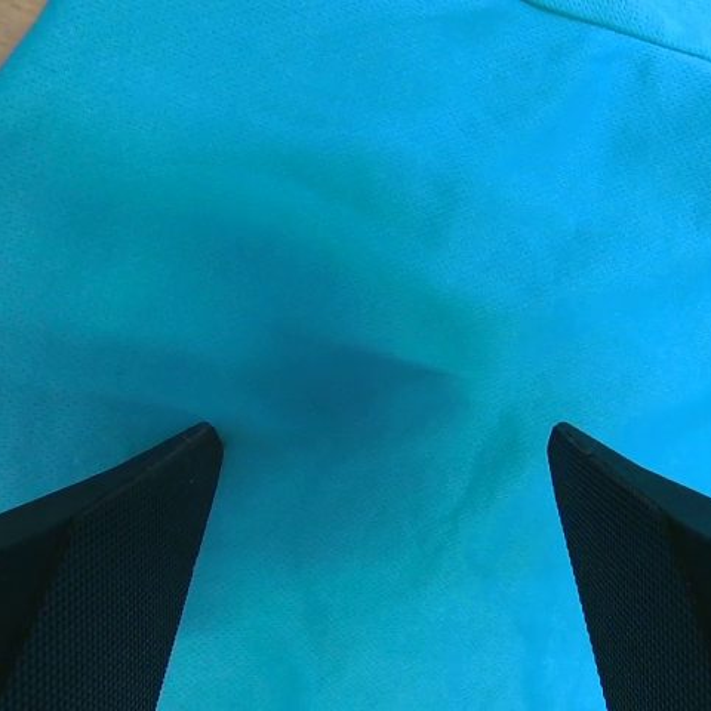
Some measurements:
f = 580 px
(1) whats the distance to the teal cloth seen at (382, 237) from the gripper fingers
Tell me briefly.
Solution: The fingertips are 0.053 meters from the teal cloth.
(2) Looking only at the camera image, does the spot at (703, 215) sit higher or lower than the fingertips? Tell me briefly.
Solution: The spot at (703, 215) is higher in the camera image.
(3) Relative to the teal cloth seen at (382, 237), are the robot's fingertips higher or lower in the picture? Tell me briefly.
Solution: The robot's fingertips are lower in the picture.
